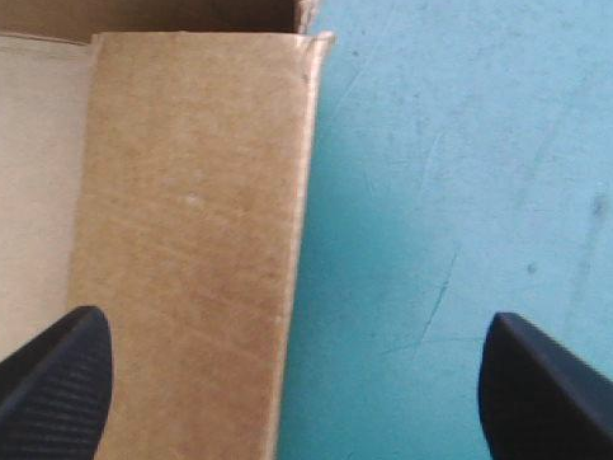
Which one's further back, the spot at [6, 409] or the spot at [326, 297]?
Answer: The spot at [326, 297].
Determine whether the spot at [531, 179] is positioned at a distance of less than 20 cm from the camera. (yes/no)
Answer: No.
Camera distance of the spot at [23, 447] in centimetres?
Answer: 8.8 cm.
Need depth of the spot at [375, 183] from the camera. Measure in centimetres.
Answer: 26.4 cm.
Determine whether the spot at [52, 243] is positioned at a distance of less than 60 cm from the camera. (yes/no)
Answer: Yes.
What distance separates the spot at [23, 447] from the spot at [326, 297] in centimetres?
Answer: 18.9 cm.
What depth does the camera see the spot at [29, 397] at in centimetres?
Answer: 8.9 cm.
